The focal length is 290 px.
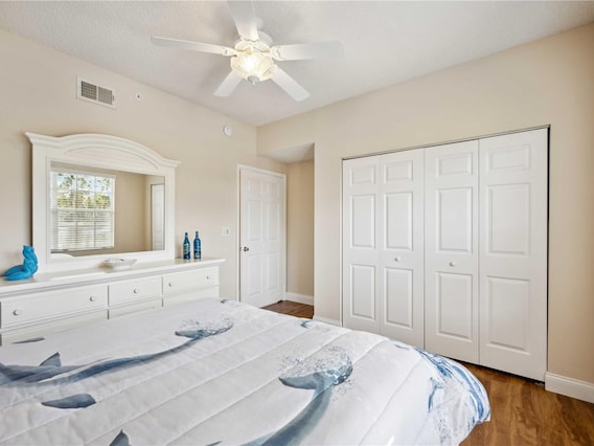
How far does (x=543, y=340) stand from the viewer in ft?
7.00

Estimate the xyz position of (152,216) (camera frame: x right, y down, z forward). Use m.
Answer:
(-1.47, -0.07, 2.95)

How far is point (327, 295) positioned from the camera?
339cm

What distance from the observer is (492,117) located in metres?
2.34

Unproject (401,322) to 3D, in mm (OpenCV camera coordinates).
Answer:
(1049, 1001, 2834)

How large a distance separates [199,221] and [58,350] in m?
2.28

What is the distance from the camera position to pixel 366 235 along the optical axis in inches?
121

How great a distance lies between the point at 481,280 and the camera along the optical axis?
2.39 meters

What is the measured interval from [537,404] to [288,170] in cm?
388

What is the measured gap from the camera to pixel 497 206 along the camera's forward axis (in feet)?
7.59

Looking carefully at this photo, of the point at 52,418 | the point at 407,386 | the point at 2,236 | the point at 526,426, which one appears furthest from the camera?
the point at 2,236

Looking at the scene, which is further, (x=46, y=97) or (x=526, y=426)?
(x=46, y=97)

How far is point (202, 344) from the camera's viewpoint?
1.28 metres

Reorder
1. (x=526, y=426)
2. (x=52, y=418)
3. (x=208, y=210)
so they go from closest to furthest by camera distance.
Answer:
(x=52, y=418)
(x=526, y=426)
(x=208, y=210)

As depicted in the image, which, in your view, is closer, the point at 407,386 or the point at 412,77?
the point at 407,386

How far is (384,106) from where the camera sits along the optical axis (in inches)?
116

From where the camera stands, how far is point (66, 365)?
1076 mm

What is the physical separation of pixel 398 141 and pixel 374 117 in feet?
1.30

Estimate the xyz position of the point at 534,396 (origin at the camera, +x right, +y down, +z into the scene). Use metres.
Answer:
(1.72, 1.25, 2.01)

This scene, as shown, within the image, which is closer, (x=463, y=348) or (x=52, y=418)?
(x=52, y=418)

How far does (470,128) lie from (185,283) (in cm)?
295

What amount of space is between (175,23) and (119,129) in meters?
1.22

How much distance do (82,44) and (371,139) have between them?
8.68 feet
